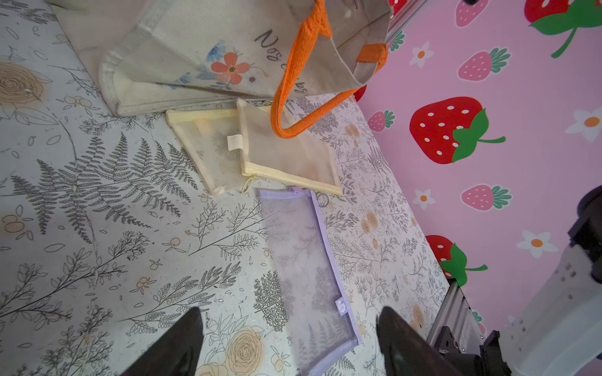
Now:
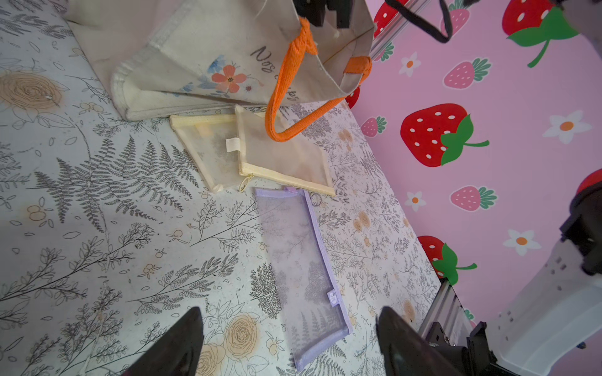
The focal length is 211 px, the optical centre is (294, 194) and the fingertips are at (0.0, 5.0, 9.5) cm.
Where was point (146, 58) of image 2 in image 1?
[136, 44]
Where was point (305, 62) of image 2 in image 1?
[318, 47]
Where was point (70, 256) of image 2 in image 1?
[52, 272]
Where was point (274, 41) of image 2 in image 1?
[281, 23]
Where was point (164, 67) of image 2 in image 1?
[158, 54]
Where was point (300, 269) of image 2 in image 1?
[307, 276]
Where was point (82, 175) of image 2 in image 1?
[67, 178]
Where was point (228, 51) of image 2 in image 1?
[229, 36]
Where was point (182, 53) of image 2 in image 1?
[178, 38]
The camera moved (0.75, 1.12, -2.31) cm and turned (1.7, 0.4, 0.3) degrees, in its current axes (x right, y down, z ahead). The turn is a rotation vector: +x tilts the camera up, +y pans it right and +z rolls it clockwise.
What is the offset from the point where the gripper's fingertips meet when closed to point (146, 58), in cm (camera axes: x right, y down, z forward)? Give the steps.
Same point in image 1: (136, 44)
Lens distortion: small
Without the rotation = (136, 44) rotated by (-1.7, -0.4, -0.3) degrees = (136, 53)
Disparity in x = 136 − 146 = -10 px
Pixels from centre = 136 − 294 = -158 px
Depth = (focal length × move right − pixels from centre × move ahead) ÷ disparity = (211 × 0.75 − (-158) × (-2.31)) ÷ (-10) = (158.25 − 364.98) ÷ (-10) = -206.73 ÷ (-10) = 20.7 cm
Right of the camera ≈ -14.5 cm
Down from the camera ≈ -12.6 cm
From the fingertips = (right, down, depth) − fingertips = (-14.5, -12.6, 20.7) − (0.0, 5.0, 9.5) = (-14.5, -17.6, 11.2) cm
Between the fingers? no
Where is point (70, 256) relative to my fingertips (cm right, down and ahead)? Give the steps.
Same point in image 1: (52, 272)
Lens distortion: small
Without the rotation = (52, 272) rotated by (-1.7, -0.4, -0.3) degrees = (46, 281)
Disparity in y = 281 − 256 = 25 px
Pixels from centre = 281 − 194 = 87 px
Depth = (focal length × move down − pixels from centre × move ahead) ÷ disparity = (211 × 1.12 − 87 × (-2.31)) ÷ 25 = (236.32 − (-200.97)) ÷ 25 = 437.29 ÷ 25 = 17.5 cm
Right of the camera ≈ -18.7 cm
Down from the camera ≈ 4.8 cm
From the fingertips = (right, down, depth) − fingertips = (-18.7, 4.8, 17.5) − (0.0, 5.0, 9.5) = (-18.7, -0.2, 8.0) cm
Between the fingers? no
